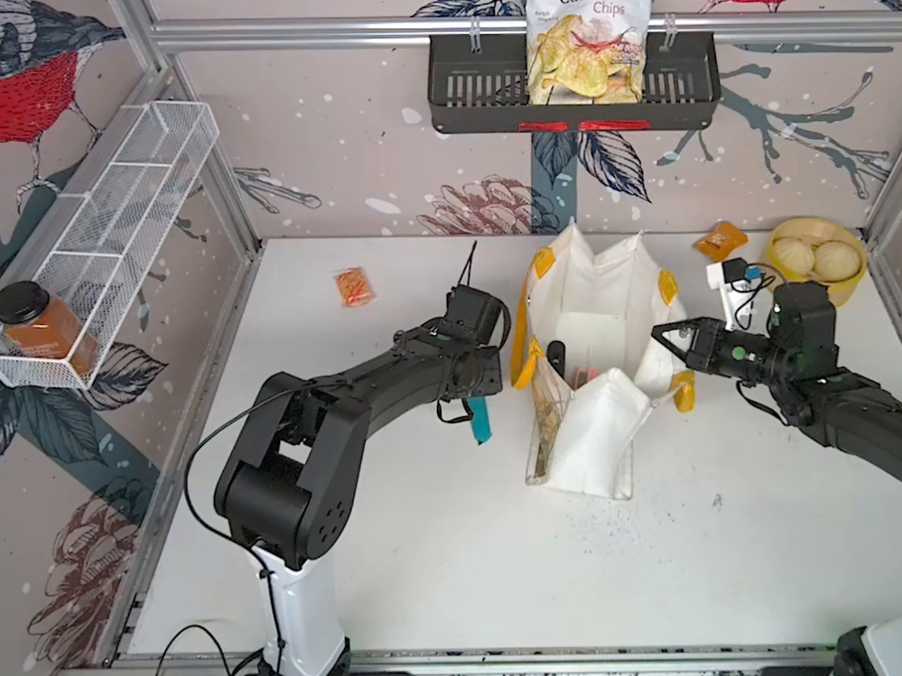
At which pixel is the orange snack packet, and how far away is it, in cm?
(354, 288), 113.7 cm
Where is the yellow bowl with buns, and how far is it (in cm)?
(819, 252), 112.5 cm
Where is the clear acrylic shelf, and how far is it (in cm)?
(149, 156), 91.0 cm
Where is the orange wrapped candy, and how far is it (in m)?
(724, 238), 1.214 m
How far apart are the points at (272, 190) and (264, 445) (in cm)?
79.1
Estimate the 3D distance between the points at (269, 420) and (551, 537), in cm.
47.9
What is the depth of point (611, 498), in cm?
90.0
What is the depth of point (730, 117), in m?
1.114
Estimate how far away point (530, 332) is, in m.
0.832
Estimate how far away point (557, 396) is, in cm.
79.2
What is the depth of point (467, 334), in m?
0.783
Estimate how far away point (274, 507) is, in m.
0.504
